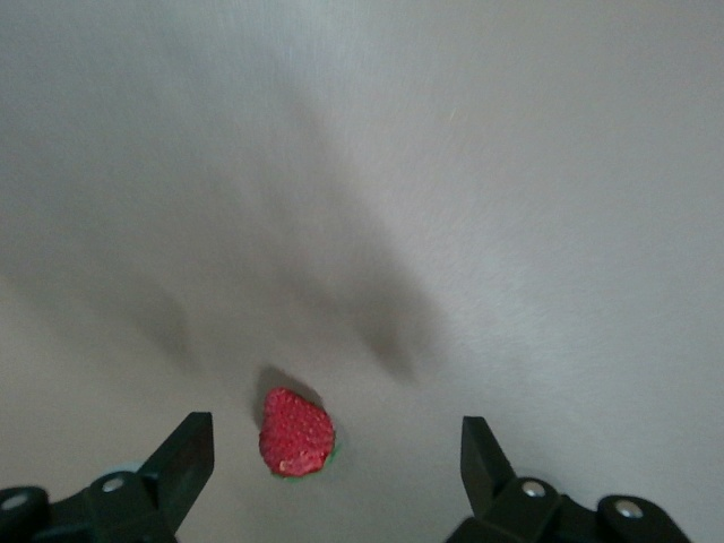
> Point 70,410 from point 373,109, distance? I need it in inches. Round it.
7 inches
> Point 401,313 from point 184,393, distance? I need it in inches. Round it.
4 inches
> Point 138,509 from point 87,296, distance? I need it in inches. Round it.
4 inches
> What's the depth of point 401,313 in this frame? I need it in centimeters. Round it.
18 centimeters
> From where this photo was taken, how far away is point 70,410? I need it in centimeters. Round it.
19 centimeters
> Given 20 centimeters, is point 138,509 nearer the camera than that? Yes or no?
yes
